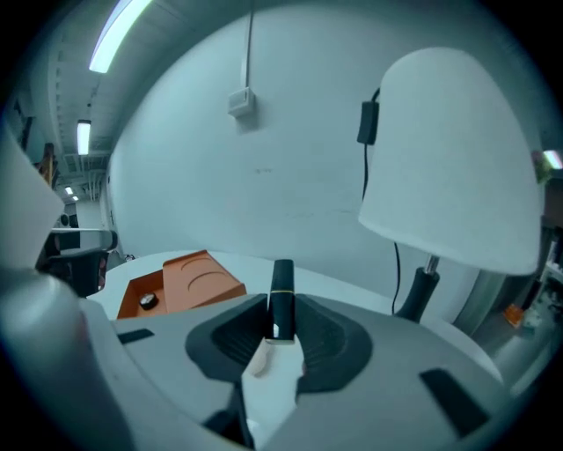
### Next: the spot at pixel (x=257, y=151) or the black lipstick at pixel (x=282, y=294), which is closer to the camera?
The black lipstick at pixel (x=282, y=294), it seems.

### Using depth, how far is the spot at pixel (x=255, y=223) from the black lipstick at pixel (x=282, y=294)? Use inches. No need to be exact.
My estimate is 15 in.

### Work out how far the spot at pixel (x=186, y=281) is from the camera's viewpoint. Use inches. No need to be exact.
Roughly 9 in.

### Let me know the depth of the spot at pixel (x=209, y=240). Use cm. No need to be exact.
About 57 cm from the camera.

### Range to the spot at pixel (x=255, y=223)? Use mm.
Its depth is about 474 mm.

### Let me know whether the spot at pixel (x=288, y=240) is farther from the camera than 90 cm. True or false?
False.

